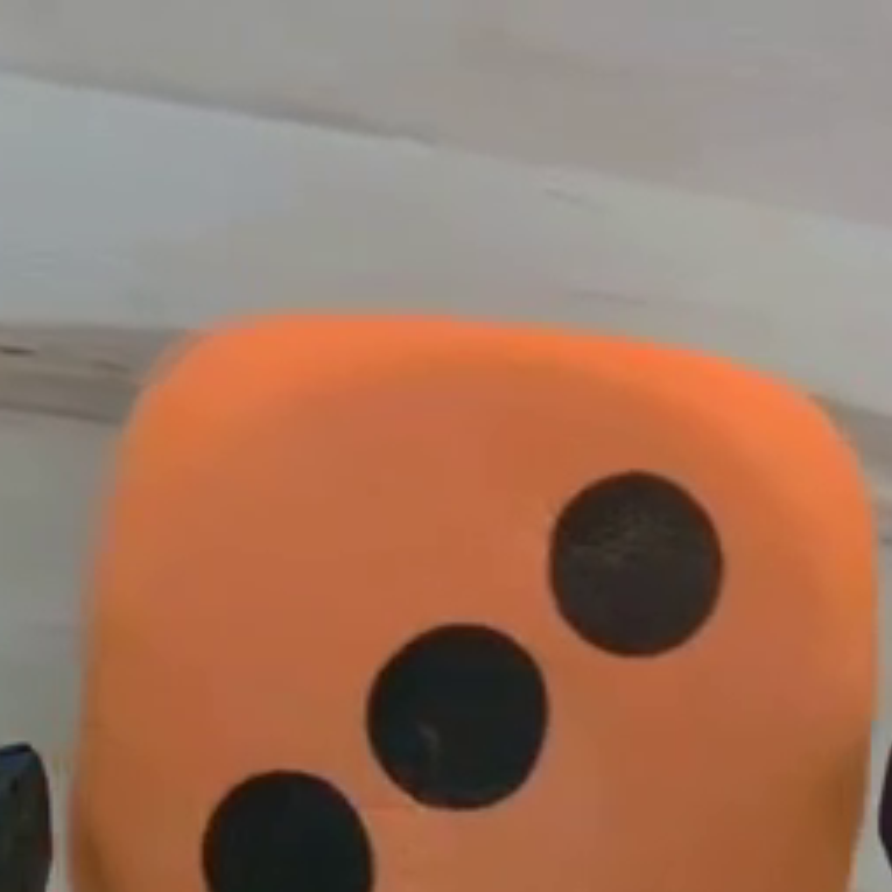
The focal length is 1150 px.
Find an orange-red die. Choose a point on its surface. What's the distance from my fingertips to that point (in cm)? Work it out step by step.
Where the fingertips would meet: pixel (502, 810), depth ≈ 10.9 cm
Orange-red die: pixel (466, 708), depth ≈ 10.9 cm
Forward = object depth - fingertip depth = 10.9 - 10.9 = 0.0 cm
Right of the fingertips ≈ -0.3 cm
Down from the fingertips ≈ -1.0 cm
Straight-line distance = sqrt(forward^2 + right^2 + down^2) = sqrt(0.0^2 + (-0.3)^2 + (-1.0)^2) = 1.0 cm
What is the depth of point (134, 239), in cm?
18.8
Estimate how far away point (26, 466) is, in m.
0.190
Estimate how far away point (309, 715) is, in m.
0.109
